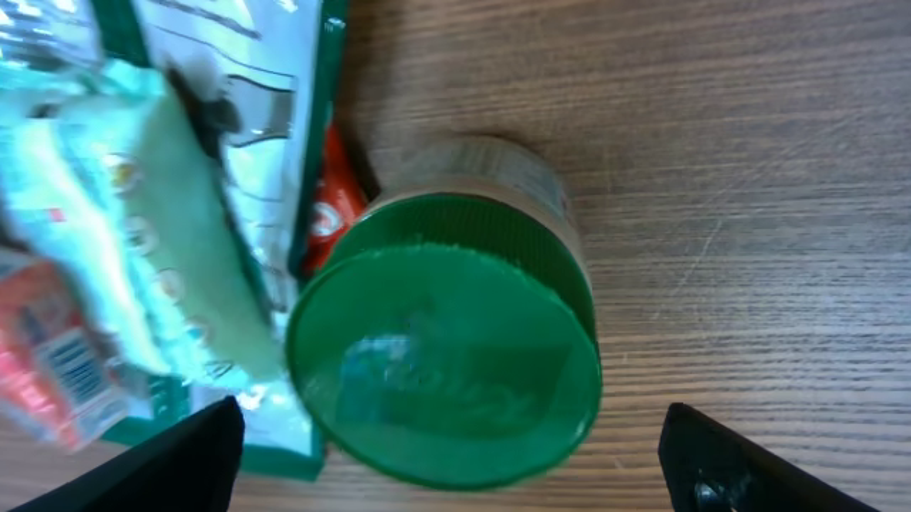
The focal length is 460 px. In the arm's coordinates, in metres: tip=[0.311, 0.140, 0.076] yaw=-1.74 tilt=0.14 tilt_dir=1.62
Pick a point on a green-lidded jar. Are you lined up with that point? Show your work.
Green-lidded jar: at (440, 356)
Spot straight below the gripper: (451, 414)
Gap right in the picture: about -0.002 m
Gap up in the picture: about 0.015 m
Picture right, in the arm's axes = (cos(yaw), sin(yaw)) = (cos(-1.74), sin(-1.74)) = (-0.168, -0.986)
Picture up, in the arm's axes = (-sin(yaw), cos(yaw)) = (0.986, -0.168)
Move = gap right * picture right + gap up * picture up = -0.002 * (-0.168, -0.986) + 0.015 * (0.986, -0.168) = (0.015, -0.001) m
Goal = tip + move = (0.311, 0.140) + (0.015, -0.001) = (0.326, 0.139) m
Length of the move = sqrt(0.015^2 + (-0.001)^2) = 0.015 m
Lined up (within 0.02 m)? 0.015 < 0.02, so yes
